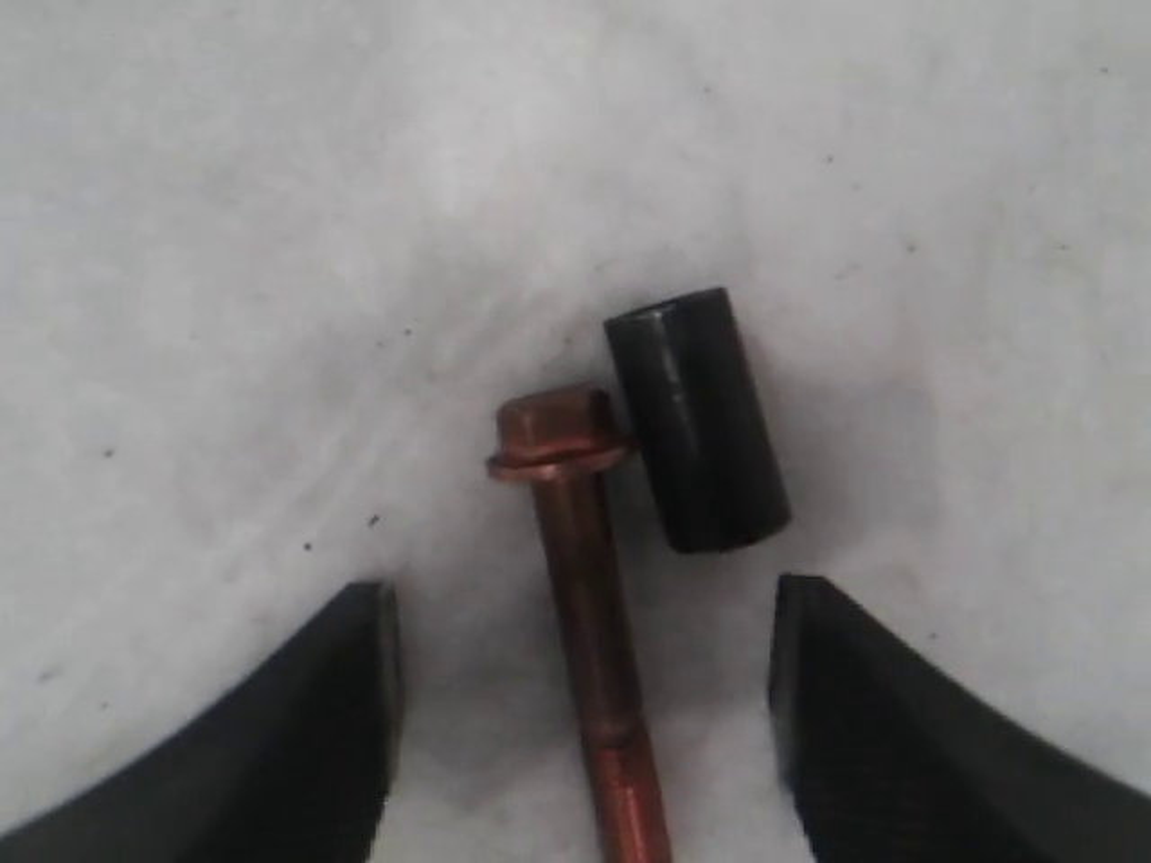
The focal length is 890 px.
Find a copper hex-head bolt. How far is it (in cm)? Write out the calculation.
Position in the image: (562, 439)
Edges: (552, 391), (592, 788)
Apparent size = sqrt((592 - 552)**2 + (788 - 391)**2) = 399 px
Actual size ~ 5.7 cm
Depth = focal length * actual size / apparent size = 890 * 5.7 / 399 = 12.7 cm
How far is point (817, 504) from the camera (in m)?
0.138
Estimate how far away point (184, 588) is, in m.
0.118
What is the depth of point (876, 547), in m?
0.141
